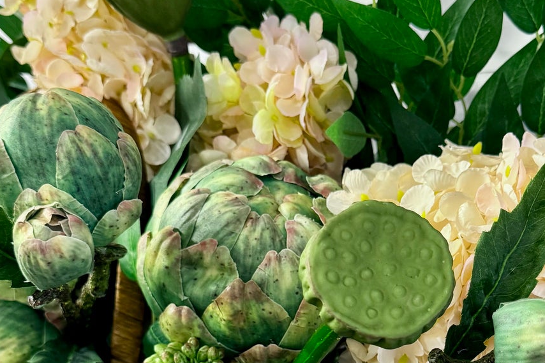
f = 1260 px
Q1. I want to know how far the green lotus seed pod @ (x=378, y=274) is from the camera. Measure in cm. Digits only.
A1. 52.9

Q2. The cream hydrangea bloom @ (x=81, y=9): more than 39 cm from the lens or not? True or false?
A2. true

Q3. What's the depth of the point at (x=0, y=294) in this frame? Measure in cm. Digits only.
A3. 65.3

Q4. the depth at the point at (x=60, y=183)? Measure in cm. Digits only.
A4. 60.0

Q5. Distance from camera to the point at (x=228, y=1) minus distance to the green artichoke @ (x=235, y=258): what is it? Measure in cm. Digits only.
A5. 16.7

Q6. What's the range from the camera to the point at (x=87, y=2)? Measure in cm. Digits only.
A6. 71.7

